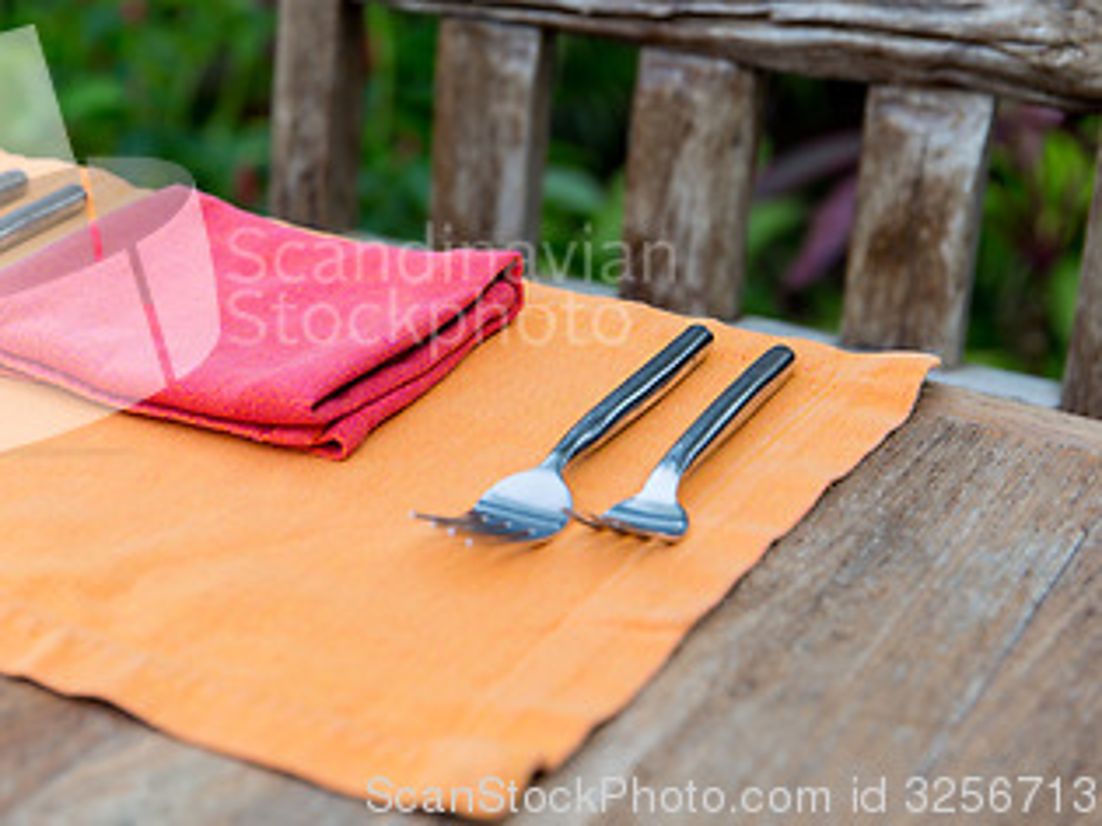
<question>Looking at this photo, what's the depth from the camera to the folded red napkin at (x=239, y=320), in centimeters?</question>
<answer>It's about 99.8 centimeters away.</answer>
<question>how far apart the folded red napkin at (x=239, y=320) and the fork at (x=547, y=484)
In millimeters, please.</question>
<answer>The distance is about 136 millimeters.</answer>
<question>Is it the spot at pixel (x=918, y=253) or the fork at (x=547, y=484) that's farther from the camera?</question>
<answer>The spot at pixel (x=918, y=253).</answer>
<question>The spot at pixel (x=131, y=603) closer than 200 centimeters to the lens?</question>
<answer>Yes</answer>
